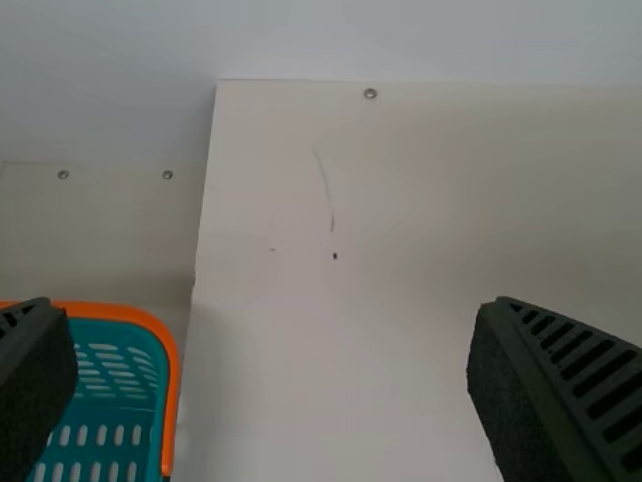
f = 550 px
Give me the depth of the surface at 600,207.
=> 21.3 in
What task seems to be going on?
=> An open, empty gripper seems to be moving over a pale surface, but the exact task isn't clear.
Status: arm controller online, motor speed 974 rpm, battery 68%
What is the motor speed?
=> The motor speed is 974 rpm.
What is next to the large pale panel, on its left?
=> A teal basket with an orange rim is next to the panel.
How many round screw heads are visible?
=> Three screw heads
